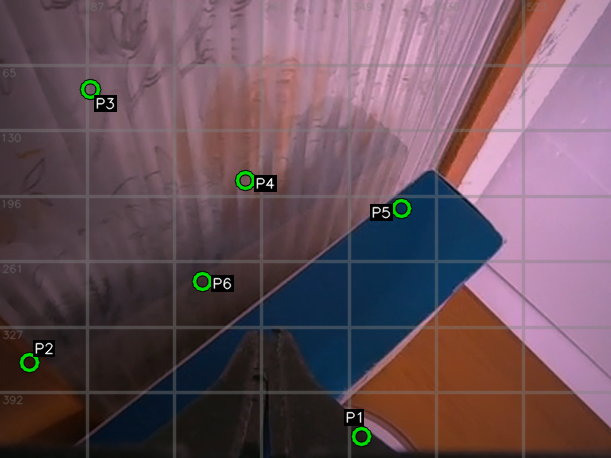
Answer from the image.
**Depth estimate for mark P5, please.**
Somewhere near 6.9 inches.

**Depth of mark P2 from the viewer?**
Depth: 4.3 inches.

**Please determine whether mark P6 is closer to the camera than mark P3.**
Nope.

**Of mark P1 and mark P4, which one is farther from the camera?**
Mark P4, I'd say.

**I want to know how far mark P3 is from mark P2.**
Estimated: 2.0 inches.

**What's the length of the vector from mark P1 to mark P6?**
That's roughly 4.9 inches.

